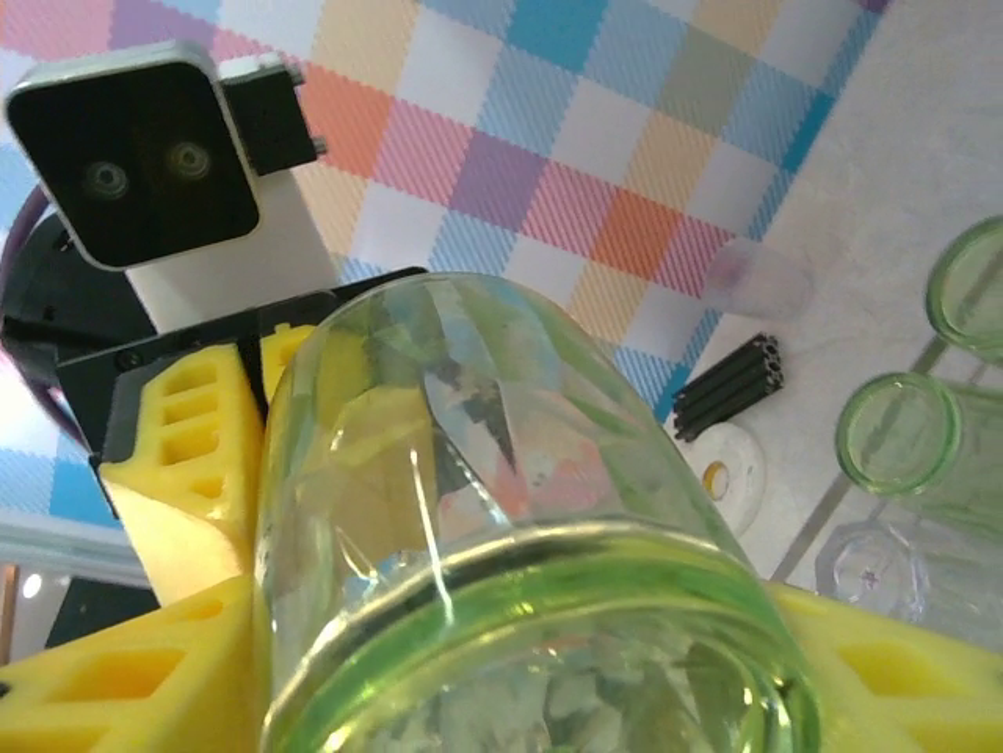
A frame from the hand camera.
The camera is 420 mm above the table.
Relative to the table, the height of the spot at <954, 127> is 0 mm.
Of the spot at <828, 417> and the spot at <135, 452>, the spot at <828, 417> is lower.
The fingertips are 384 mm off the table.
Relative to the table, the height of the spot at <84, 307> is 501 mm.
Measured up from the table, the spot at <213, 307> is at 450 mm.
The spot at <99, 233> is 475 mm above the table.
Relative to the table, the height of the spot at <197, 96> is 460 mm.
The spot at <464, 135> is 343 mm above the table.
